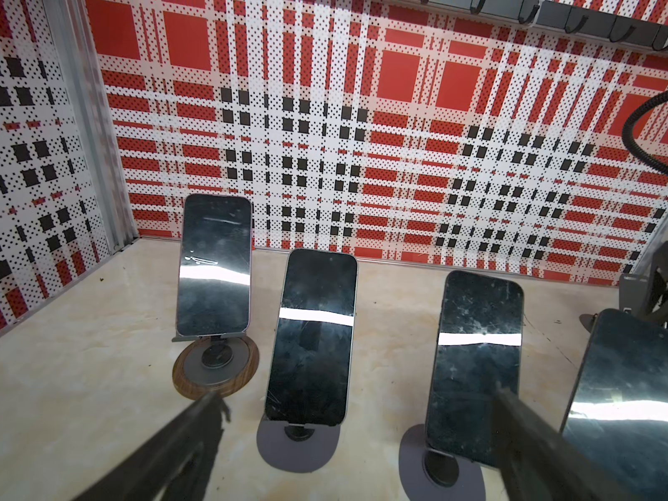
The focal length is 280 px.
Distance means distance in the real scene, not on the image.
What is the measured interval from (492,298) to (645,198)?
2.165 feet

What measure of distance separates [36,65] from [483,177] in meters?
0.782

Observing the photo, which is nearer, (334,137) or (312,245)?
(334,137)

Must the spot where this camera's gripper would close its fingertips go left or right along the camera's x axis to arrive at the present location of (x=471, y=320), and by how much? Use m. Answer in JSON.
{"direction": "right", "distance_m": 0.121}

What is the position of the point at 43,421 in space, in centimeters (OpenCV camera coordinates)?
(-27.4, 15.1, 29.1)

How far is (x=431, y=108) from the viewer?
52.8 centimetres

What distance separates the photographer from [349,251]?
2.241 feet

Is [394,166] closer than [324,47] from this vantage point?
No

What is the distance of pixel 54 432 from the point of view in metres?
0.284

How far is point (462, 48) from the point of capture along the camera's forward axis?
47.9 cm

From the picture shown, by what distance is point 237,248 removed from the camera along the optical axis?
1.076 ft

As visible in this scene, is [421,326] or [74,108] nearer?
[421,326]

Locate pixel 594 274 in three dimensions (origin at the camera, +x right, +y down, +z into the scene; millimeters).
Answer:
(655, 57, 657)

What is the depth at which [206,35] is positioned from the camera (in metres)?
0.485

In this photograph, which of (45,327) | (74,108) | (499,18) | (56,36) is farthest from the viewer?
(74,108)

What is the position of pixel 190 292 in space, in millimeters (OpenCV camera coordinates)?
(-150, 42, 310)

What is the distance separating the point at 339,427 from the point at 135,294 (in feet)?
1.200

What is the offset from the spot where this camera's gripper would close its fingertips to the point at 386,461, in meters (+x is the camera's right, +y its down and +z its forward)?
(0.046, 0.144, 0.181)

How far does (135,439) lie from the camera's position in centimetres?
28.3

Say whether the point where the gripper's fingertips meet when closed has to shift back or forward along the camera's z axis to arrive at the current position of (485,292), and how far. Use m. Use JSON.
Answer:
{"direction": "forward", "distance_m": 0.162}

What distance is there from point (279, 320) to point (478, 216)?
54.9 cm

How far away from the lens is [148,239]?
2.144 feet

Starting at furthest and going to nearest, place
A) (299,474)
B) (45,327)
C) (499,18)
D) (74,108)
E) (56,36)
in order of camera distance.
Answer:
(74,108) > (56,36) > (499,18) > (45,327) > (299,474)

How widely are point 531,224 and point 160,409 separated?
752 mm

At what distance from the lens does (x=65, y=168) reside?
50.9 cm

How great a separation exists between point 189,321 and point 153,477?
260 millimetres

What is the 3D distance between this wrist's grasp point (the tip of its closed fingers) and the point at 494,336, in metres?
0.206
